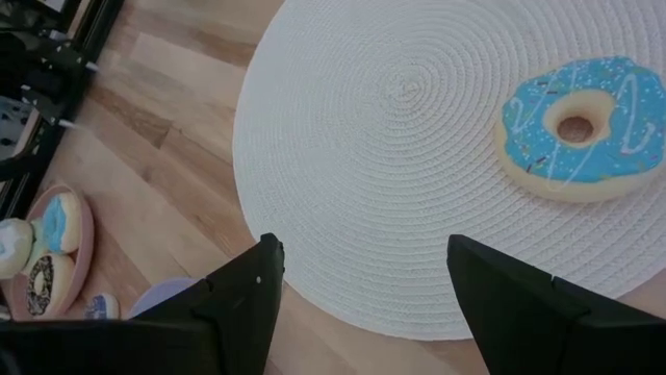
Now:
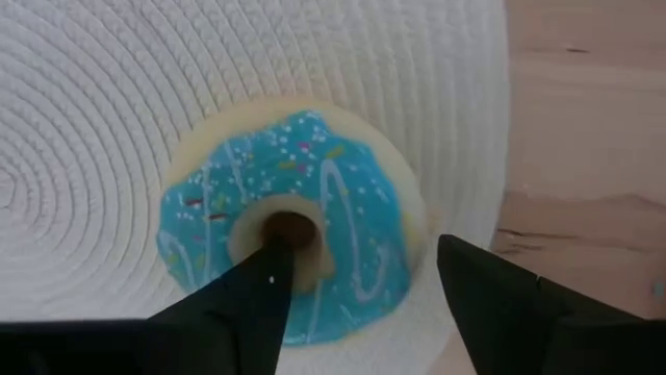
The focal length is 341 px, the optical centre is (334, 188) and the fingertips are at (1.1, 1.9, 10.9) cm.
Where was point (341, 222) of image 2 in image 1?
[626, 106]
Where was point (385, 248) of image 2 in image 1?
[653, 124]
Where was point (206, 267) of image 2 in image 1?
[528, 118]
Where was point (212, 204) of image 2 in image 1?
[552, 86]
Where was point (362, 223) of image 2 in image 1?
[641, 108]
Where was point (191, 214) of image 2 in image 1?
[538, 89]
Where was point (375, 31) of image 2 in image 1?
out of view
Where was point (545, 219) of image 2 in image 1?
out of view
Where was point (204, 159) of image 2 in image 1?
[556, 68]
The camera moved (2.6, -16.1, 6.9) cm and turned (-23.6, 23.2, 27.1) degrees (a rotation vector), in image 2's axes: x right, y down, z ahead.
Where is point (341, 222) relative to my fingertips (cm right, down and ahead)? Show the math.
In image 1: (626, 106)
Lens distortion: small
Corrected for the turn = (626, 106) rotated by (23.6, -23.2, -27.1) degrees = (388, -136)
Parallax in y = -136 - 222 = -358 px
Pixels from centre = -136 - 188 = -324 px
Depth = (focal length * move down - pixels from centre * move ahead) / parallax = (341 * (-16.1) - (-324) * 6.9) / (-358) = (-5490.1 - (-2235.6)) / (-358) = -3254.5 / (-358) = 9.1 cm
Right of the camera = (x - centre x) * depth / focal length = (341 - 334) * 9.1 / 341 = 0.2 cm
Down from the camera = (y - centre y) * depth / focal length = (222 - 188) * 9.1 / 341 = 0.9 cm
From the fingertips = (right, down, depth) - fingertips = (0.2, 0.9, 9.1) - (1.1, 1.9, 10.9) = (-0.9, -1.0, -1.8) cm
Would the fingertips close on that exact spot? maybe
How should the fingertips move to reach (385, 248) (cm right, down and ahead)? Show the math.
In image 1: (653, 124)
Lens distortion: small
Corrected for the turn = (653, 124) rotated by (23.6, -23.2, -27.1) degrees = (413, -120)
Parallax in y = -120 - 248 = -368 px
Pixels from centre = -120 - 188 = -308 px
Depth = (focal length * move down - pixels from centre * move ahead) / parallax = (341 * (-16.1) - (-308) * 6.9) / (-368) = (-5490.1 - (-2125.2)) / (-368) = -3364.9 / (-368) = 9.1 cm
Right of the camera = (x - centre x) * depth / focal length = (385 - 334) * 9.1 / 341 = 1.4 cm
Down from the camera = (y - centre y) * depth / focal length = (248 - 188) * 9.1 / 341 = 1.6 cm
From the fingertips = (right, down, depth) - fingertips = (1.4, 1.6, 9.1) - (1.1, 1.9, 10.9) = (0.3, -0.3, -1.8) cm
Would the fingertips close on that exact spot? yes
